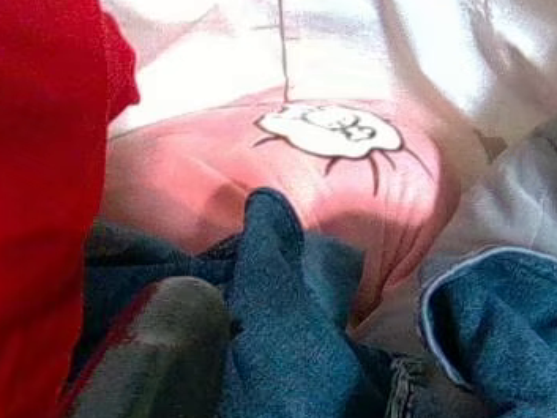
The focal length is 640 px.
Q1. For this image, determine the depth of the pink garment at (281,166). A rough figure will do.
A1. around 12 in

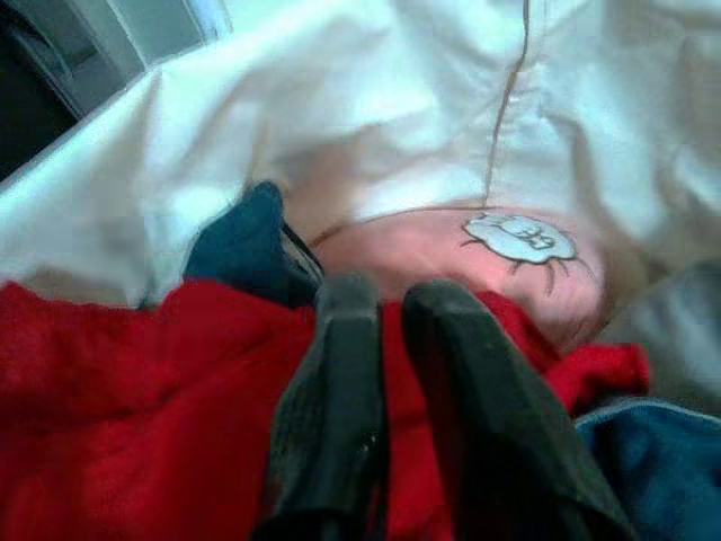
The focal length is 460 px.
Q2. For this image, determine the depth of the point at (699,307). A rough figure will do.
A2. around 9 in

